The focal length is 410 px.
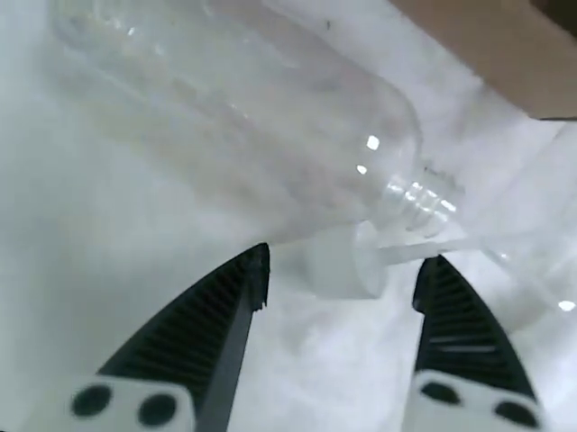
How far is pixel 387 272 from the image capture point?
0.151 meters

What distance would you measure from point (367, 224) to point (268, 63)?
6.6 centimetres

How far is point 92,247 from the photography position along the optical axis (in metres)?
0.156

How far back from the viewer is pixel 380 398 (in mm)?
162

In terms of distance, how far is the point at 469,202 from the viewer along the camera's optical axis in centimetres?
14.5

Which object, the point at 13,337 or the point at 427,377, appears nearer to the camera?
the point at 427,377

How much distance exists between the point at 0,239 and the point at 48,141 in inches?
1.72

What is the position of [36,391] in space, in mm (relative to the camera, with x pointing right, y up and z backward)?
(-110, -74, -171)

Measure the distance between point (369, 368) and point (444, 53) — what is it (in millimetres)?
118

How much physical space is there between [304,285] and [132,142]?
0.082 meters

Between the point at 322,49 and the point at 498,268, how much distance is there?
10.1 cm

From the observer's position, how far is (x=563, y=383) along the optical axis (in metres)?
0.153

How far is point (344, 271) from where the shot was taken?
0.491 ft

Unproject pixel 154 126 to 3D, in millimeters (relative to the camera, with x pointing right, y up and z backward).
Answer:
(-52, 32, -147)

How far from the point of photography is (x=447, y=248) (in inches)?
5.86

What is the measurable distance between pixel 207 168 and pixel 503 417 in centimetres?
11.6

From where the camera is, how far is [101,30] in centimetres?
14.0

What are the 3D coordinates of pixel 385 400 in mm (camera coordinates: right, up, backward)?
(35, -73, -162)

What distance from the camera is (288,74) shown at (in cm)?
14.1

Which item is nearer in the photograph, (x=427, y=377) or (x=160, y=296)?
(x=427, y=377)
